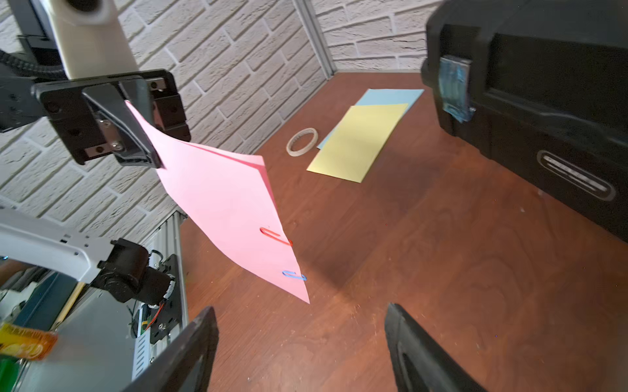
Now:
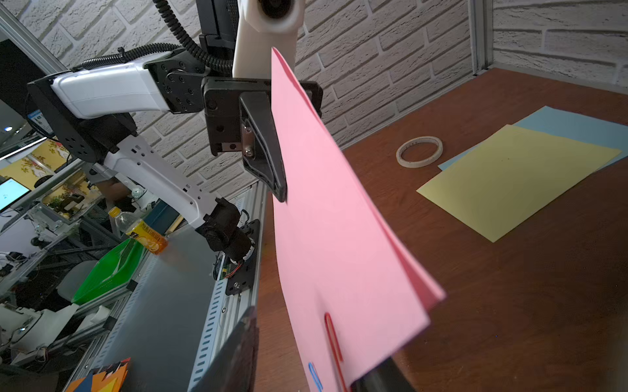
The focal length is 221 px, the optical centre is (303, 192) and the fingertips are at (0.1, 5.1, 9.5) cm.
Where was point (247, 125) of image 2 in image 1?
[102, 118]
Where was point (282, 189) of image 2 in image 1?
[153, 154]
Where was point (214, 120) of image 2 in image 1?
[63, 124]
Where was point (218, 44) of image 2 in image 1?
[46, 45]
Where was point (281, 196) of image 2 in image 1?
[155, 161]
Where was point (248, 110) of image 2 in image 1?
[96, 101]
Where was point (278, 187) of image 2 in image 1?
[149, 155]
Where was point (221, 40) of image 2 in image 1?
[49, 41]
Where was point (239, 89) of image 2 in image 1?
[79, 85]
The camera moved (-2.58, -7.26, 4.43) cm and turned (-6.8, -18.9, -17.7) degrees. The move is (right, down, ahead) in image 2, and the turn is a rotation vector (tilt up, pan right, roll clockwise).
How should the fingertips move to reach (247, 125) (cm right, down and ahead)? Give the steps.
Match in image 1: (102, 118)
Lens distortion: small
Corrected for the turn = (102, 118) rotated by (6.8, 18.9, 17.7) degrees = (229, 64)
Disparity in y = 64 - 125 = -61 px
Pixels from centre = 64 - 192 = -128 px
Depth = (focal length × move down - pixels from centre × move ahead) / disparity = (221 × (-7.26) - (-128) × 4.43) / (-61) = (-1604.46 - (-567.04)) / (-61) = -1037.42 / (-61) = 17.0 cm
Right of the camera ≈ -4.3 cm
Down from the camera ≈ -4.8 cm
Offset = (right, down, depth) - fingertips = (-4.3, -4.8, 17.0) - (0.1, 5.1, 9.5) = (-4.4, -9.9, 7.5) cm
Would the fingertips close on that exact spot? no
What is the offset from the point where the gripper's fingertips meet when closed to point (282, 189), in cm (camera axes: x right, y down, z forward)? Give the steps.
Match in image 1: (153, 154)
Lens distortion: small
Corrected for the turn = (153, 154) rotated by (6.8, 18.9, 17.7) degrees = (258, 104)
Disparity in y = 104 - 189 = -85 px
Pixels from centre = 104 - 192 = -88 px
Depth = (focal length × move down - pixels from centre × move ahead) / disparity = (221 × (-7.26) - (-88) × 4.43) / (-85) = (-1604.46 - (-389.84)) / (-85) = -1214.62 / (-85) = 14.3 cm
Right of the camera = (x - centre x) × depth / focal length = (282 - 303) × 14.3 / 221 = -1.4 cm
Down from the camera = (y - centre y) × depth / focal length = (189 - 192) × 14.3 / 221 = -0.2 cm
Offset = (right, down, depth) - fingertips = (-1.4, -0.2, 14.3) - (0.1, 5.1, 9.5) = (-1.5, -5.3, 4.8) cm
Would the fingertips close on that exact spot? no
